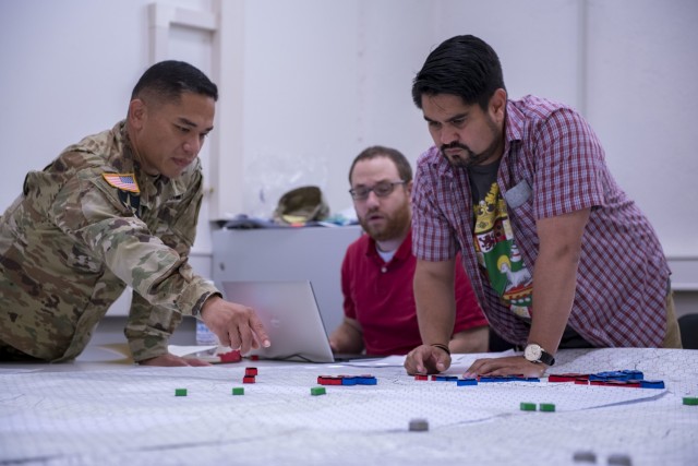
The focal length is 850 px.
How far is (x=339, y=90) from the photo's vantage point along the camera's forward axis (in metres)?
4.28

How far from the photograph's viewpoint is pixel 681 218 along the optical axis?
3416 mm

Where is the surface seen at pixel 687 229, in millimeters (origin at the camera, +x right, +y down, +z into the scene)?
(1363, -13, 3400)

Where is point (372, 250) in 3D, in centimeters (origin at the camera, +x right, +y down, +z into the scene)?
(8, 6, 297)

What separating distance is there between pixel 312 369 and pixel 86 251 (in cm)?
62

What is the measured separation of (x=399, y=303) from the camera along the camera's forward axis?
9.25 ft

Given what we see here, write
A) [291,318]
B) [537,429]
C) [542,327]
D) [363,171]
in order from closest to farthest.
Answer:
[537,429]
[542,327]
[291,318]
[363,171]

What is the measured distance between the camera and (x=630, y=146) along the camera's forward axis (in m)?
3.53

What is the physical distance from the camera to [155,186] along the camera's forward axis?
2.21 meters

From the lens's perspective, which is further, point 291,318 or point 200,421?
point 291,318

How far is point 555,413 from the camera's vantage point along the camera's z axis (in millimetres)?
1226

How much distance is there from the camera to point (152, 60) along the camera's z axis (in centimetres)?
359

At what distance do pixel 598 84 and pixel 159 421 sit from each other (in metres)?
2.99

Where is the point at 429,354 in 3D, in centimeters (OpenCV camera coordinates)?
(18, 28, 192)

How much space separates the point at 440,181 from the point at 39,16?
211cm

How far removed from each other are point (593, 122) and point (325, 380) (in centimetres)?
240

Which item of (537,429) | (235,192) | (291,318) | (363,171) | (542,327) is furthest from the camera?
(235,192)

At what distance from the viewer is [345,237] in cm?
339

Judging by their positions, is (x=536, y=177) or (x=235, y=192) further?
(x=235, y=192)

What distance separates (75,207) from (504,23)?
8.64 ft

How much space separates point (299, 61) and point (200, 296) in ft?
8.51

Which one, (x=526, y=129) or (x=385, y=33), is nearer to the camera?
(x=526, y=129)

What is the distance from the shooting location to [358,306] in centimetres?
294
